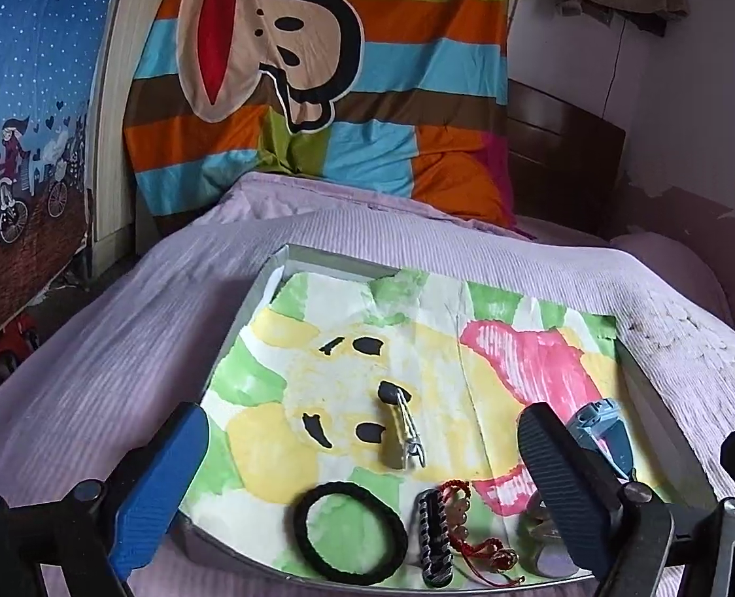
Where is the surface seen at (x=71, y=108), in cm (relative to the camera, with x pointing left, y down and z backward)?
(67.8, -43.6, -65.9)

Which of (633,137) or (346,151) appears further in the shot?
(633,137)

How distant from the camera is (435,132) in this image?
1245mm

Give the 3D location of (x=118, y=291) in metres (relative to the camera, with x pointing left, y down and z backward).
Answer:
(0.242, -0.007, -0.337)

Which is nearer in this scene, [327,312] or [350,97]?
[327,312]

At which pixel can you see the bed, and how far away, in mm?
(96,378), 187 mm

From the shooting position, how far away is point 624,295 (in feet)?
1.457

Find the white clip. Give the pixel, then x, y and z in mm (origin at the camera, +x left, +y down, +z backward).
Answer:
(410, 436), at (-26, 81, -227)

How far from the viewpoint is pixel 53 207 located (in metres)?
0.727

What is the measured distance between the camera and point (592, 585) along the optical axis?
0.160m

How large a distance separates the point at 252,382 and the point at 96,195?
3.752 feet

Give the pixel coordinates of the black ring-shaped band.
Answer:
(351,531)

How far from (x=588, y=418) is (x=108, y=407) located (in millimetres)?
287

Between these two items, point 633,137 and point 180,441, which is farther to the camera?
point 633,137

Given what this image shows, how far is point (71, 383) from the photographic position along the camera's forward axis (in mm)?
183

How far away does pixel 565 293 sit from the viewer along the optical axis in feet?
1.424

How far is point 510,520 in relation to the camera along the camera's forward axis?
191 mm

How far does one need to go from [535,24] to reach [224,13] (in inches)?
48.12

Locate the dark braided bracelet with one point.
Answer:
[433,535]

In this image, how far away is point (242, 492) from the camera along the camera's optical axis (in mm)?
162

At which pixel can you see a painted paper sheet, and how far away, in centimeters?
(292, 378), 24.2 centimeters

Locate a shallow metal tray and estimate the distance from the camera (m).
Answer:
(658, 410), 0.281 m

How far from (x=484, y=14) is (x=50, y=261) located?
5.352ft
